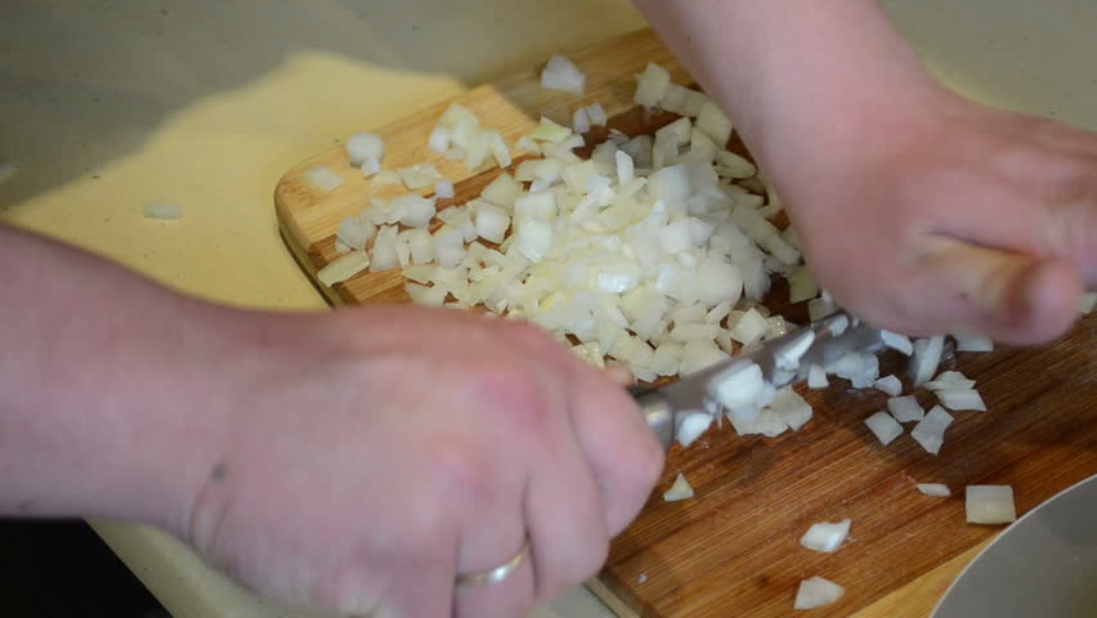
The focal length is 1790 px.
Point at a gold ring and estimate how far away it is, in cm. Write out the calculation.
Location: (497, 571)
Endpoints: (457, 585), (528, 554)
Size in the image = √((528 - 457)² + (585 - 554)²) = 77 px
Actual size ≈ 2.1 cm
Distance from the camera = focal length × actual size / size in the image = 1790 × 2.1 / 77 = 48.8 cm
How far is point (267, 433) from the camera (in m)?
0.470
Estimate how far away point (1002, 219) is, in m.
0.575
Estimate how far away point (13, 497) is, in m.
0.477
